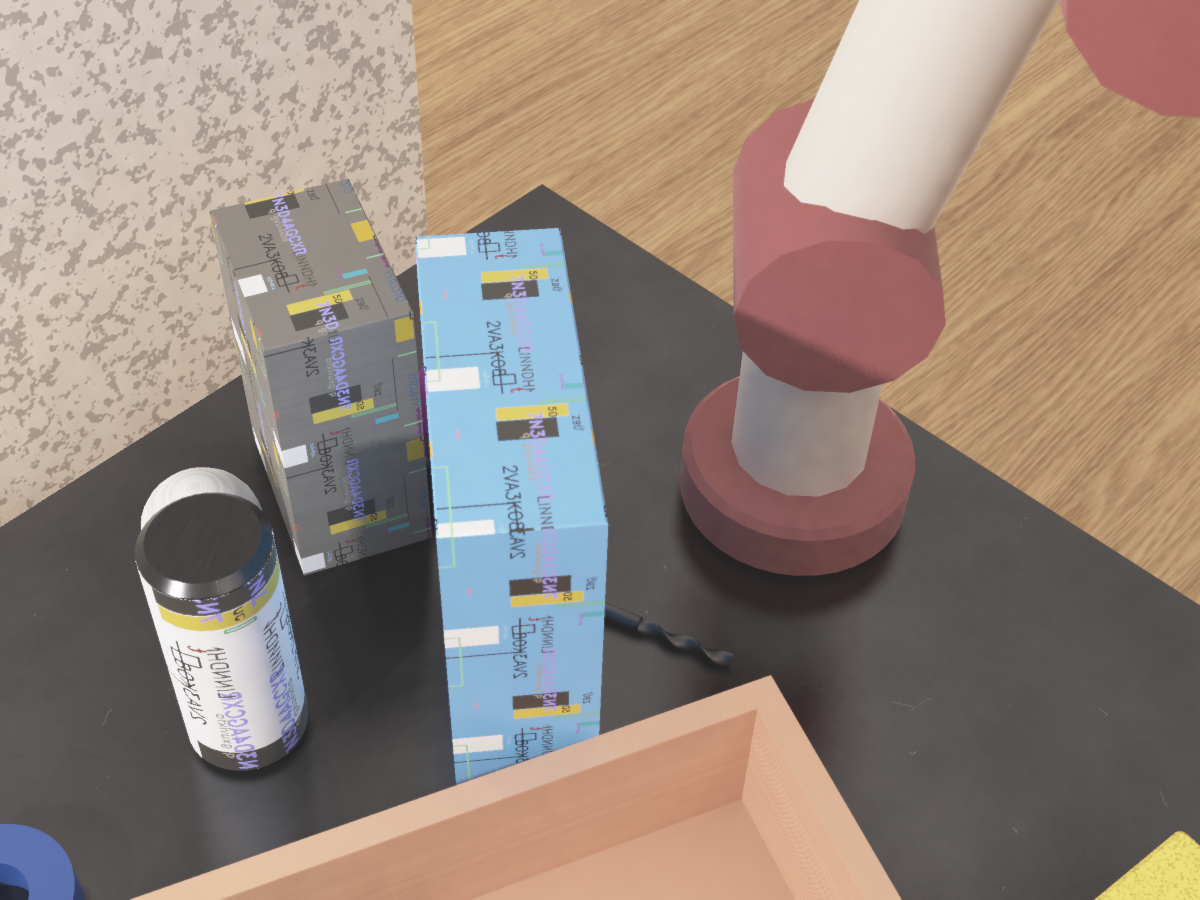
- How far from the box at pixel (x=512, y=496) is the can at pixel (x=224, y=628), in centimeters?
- Around 15.1 centimeters.
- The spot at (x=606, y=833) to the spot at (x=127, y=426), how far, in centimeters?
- About 48.6 centimeters.
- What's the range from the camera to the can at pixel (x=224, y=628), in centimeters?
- Approximately 63.7 centimeters.
